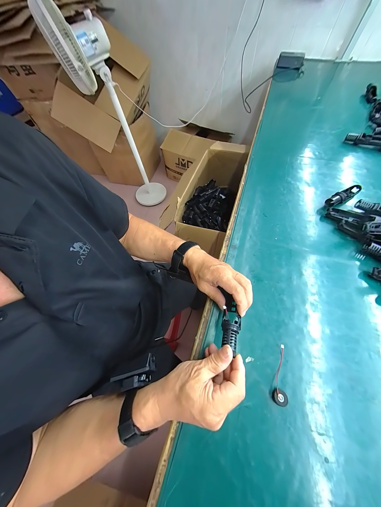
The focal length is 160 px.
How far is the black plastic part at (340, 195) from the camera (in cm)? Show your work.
Endpoints: (324, 205), (361, 188)
Physical span: about 11.2 cm
Apparent span = sqrt((361 - 324)^2 + (205 - 188)^2) = 41 px
Distance = focal length * physical span / apparent span = 160 * 11.2 / 41 = 43.7 cm
